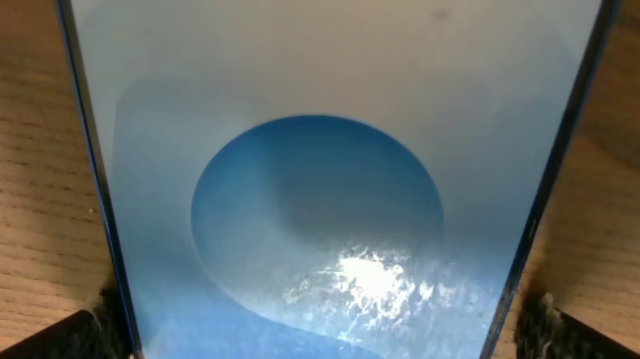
Prompt: I want to know how far the spot at (427, 40) is from the camera.
A) 0.060 m B) 0.114 m C) 0.032 m
Response: A)

Prompt: How much distance lies between the spot at (452, 251) and the spot at (558, 288), point to point?
A) 0.030 m B) 0.065 m
Response: A)

Prompt: Could you estimate how far the spot at (619, 139) is from the camera?
A) 0.072 m B) 0.040 m C) 0.235 m D) 0.130 m
Response: A)

Prompt: I need to know: is the spot at (143, 191) over 0.03 m from the camera?
A) Yes B) No
Response: A)

Prompt: Estimate the distance from the camera to the spot at (474, 220).
A) 0.108 m B) 0.075 m
Response: B)

Prompt: the depth at the spot at (47, 202)?
A) 0.045 m B) 0.082 m
Response: B)

Prompt: Estimate how far from the lens the spot at (558, 288) is.
A) 0.041 m B) 0.129 m C) 0.060 m D) 0.088 m
Response: D)

